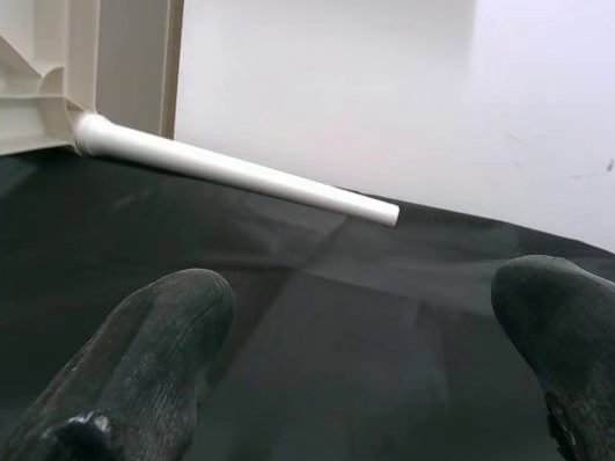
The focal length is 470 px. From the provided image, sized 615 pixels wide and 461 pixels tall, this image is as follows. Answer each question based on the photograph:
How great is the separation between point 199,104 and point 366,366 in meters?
0.462

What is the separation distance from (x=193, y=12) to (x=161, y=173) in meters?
0.212

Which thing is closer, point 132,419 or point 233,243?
point 132,419

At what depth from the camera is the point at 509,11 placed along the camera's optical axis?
1.683ft

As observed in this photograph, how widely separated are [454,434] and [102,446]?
173 mm

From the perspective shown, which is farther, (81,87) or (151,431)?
(81,87)

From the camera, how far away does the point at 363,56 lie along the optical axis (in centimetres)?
54.4

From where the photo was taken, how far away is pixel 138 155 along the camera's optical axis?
1.688ft

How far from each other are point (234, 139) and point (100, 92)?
0.159 meters

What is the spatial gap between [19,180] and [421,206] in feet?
1.281

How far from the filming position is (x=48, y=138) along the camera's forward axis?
1.589ft

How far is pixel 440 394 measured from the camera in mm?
220

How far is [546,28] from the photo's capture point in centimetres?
50.9

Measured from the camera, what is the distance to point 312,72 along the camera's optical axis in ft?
1.826

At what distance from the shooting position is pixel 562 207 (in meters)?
0.534

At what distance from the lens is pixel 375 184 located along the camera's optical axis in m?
0.566

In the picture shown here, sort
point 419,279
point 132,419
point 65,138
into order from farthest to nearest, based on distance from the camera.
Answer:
point 65,138 > point 419,279 > point 132,419

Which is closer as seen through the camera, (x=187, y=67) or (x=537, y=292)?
(x=537, y=292)

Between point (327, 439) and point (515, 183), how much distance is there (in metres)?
0.448

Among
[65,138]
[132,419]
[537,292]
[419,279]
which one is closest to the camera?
[132,419]

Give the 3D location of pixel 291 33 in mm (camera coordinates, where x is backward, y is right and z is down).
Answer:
(-555, -18, -232)

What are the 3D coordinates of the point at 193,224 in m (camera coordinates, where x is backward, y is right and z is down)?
(-0.392, -0.093, -0.005)

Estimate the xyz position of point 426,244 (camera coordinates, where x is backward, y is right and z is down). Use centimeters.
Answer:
(-44.7, 11.5, 1.4)
